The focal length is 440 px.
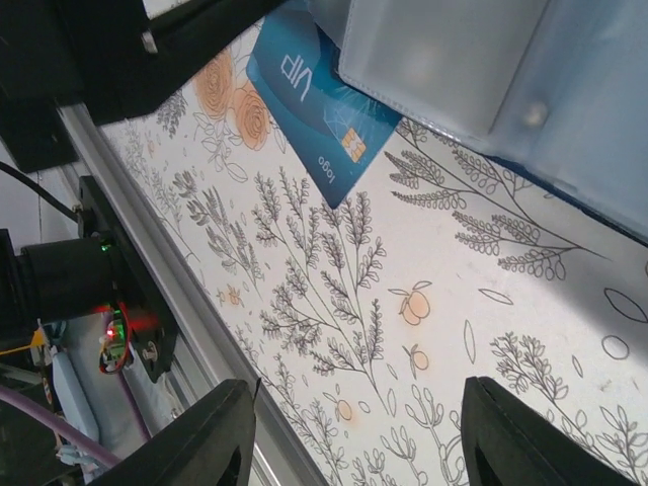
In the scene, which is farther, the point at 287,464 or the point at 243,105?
the point at 287,464

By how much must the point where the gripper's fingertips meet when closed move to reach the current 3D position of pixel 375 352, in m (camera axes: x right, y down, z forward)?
(0.012, 0.008, 0.074)

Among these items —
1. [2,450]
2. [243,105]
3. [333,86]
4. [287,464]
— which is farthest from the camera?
[2,450]

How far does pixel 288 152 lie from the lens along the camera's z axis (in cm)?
19.1

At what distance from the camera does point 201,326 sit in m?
0.291

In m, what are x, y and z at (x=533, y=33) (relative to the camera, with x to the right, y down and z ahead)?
(0.047, -0.047, 0.093)

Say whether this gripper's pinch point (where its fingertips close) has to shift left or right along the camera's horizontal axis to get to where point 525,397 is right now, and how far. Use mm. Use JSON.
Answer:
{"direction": "right", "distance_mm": 51}

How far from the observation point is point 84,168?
423 millimetres

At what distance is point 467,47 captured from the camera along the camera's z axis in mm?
105

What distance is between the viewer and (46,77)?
0.102m

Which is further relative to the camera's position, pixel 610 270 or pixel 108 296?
pixel 108 296

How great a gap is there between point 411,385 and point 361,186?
0.075 metres

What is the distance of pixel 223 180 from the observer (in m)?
0.238

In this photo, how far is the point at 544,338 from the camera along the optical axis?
0.380 ft

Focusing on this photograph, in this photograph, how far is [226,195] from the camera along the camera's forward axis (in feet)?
0.782

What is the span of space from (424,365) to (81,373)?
572mm

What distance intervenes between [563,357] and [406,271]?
0.184ft

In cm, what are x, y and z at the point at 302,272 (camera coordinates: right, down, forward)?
(-0.9, 1.3, 19.7)

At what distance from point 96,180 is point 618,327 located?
41.4 centimetres

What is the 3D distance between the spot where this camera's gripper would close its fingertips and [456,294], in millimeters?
56

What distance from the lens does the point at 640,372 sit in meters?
0.099

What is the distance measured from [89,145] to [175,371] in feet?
0.723

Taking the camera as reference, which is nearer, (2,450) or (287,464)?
(287,464)

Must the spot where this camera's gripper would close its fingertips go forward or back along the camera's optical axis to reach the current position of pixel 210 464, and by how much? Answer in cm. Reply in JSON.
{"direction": "back", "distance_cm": 2.2}

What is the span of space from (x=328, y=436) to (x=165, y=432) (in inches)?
5.78

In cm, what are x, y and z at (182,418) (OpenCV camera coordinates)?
(-2.4, 3.0, 7.5)

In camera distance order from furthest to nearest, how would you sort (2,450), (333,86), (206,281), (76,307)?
(2,450) > (76,307) > (206,281) > (333,86)
